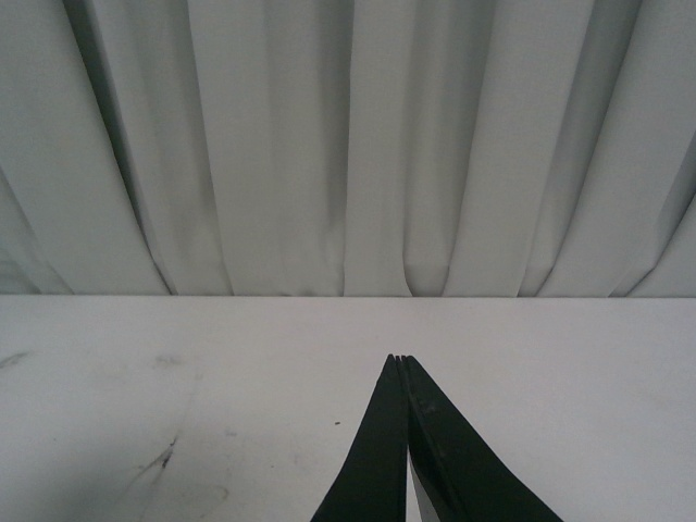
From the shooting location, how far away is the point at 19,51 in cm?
38.9

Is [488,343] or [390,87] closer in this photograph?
[390,87]

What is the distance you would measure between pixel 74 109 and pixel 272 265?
0.257 metres

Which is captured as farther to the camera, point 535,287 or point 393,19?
point 535,287

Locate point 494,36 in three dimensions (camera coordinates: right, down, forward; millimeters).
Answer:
(124, -195, 365)

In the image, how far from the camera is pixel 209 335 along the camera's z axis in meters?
0.508

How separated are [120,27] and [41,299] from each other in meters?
0.385

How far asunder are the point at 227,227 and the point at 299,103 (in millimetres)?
163

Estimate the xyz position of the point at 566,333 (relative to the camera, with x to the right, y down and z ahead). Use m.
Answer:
(0.257, 0.079, 0.508)

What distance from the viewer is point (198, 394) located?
435 mm

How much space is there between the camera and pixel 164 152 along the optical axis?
0.443 metres

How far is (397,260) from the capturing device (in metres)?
0.517

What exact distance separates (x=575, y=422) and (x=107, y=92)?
0.558 meters

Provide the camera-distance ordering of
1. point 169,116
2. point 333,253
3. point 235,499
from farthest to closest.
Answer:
1. point 333,253
2. point 169,116
3. point 235,499

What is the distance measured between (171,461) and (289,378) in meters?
0.133

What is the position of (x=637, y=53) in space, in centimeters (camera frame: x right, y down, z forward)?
(25.3, -18.6, 37.4)

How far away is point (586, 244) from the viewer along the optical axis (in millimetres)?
499

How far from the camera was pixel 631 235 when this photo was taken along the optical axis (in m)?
0.488

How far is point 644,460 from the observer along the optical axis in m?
0.370

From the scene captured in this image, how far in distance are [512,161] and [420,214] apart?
110mm

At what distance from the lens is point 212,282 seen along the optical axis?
55.5 cm

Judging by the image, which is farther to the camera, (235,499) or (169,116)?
(169,116)

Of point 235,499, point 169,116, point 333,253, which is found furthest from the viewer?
point 333,253
